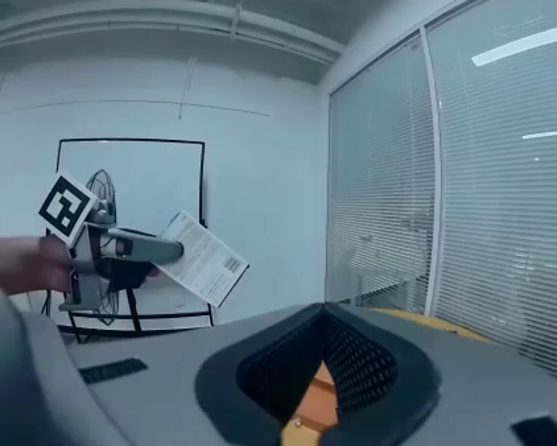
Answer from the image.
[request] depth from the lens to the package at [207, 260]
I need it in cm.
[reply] 30.2 centimeters
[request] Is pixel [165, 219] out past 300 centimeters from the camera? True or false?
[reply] false
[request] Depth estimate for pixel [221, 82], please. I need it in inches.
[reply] 67.3 inches
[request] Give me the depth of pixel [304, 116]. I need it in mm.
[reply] 1937 millimeters
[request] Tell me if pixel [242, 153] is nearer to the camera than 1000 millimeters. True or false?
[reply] false
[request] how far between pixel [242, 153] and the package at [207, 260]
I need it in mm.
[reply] 1707 millimeters
